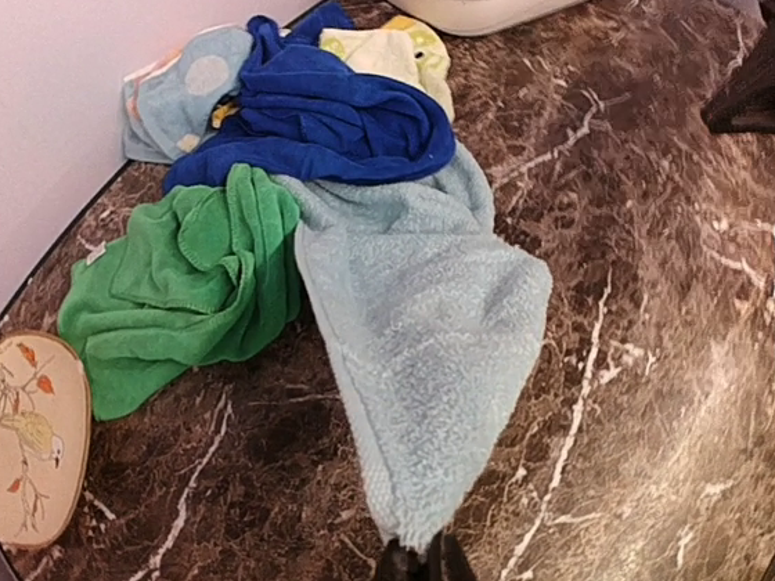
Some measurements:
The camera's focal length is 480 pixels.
1. If the camera pans left, will the towel near (x=198, y=284) drift toward the middle of the frame?
yes
2. Should a planner that only sees the right half of the picture be able to grasp the tan round disc?
no
3. From the camera's view, is it false that the tan round disc is to the left of the gripper?
no
